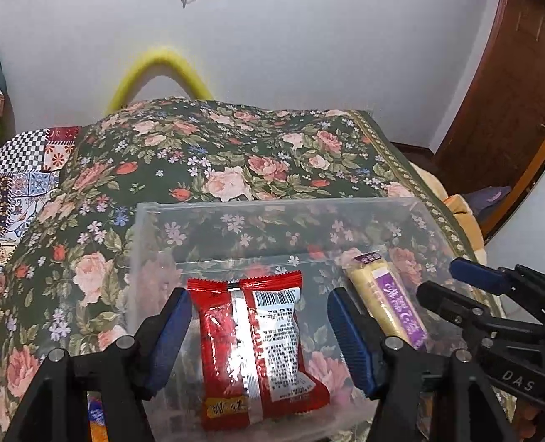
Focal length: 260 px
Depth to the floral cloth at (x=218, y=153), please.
Maybe 33.5 cm.

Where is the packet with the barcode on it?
It is inside the clear plastic box.

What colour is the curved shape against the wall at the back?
The curved shape against the wall is yellow.

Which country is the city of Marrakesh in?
Morocco

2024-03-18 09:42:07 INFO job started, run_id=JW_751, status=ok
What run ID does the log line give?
JW_751

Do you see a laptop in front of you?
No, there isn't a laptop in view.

